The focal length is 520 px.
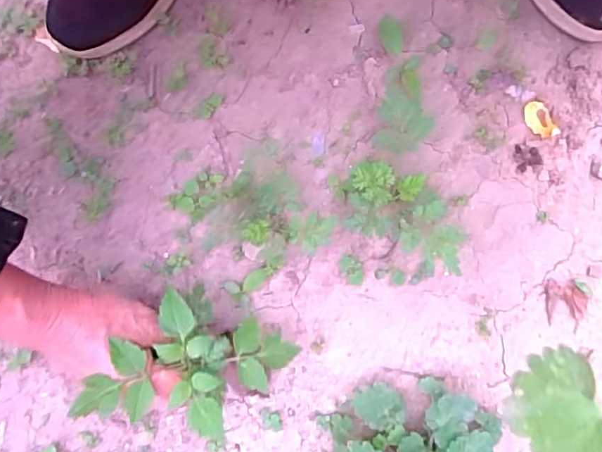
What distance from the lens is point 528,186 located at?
41.8 centimetres

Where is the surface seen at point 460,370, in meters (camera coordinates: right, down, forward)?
(0.128, 0.114, 0.411)

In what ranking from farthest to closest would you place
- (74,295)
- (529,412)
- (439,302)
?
(439,302) > (74,295) > (529,412)

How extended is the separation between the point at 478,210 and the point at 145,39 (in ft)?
1.052

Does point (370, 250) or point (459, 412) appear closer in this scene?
point (459, 412)

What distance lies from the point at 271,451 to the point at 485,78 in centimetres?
34.6

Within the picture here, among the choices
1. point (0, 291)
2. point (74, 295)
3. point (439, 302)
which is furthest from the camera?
point (439, 302)

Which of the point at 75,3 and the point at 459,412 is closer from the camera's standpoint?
the point at 459,412

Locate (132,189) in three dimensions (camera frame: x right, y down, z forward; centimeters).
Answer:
(-13.8, -3.2, 44.8)

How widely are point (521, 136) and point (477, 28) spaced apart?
0.103 meters

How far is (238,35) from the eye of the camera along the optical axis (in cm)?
44.8

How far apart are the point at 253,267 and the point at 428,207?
14.9 centimetres

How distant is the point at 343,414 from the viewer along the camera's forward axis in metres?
0.409

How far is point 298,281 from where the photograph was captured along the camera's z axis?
0.431 metres

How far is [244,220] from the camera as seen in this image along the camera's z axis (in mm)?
401

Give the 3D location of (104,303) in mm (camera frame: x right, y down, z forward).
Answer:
(-127, 49, 362)

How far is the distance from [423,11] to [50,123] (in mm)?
333

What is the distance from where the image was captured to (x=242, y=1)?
1.474 ft

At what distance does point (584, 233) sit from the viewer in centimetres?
41.1

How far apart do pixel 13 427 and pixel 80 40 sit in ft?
1.000

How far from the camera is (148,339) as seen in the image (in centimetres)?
37.1

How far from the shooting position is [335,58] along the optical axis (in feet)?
1.443
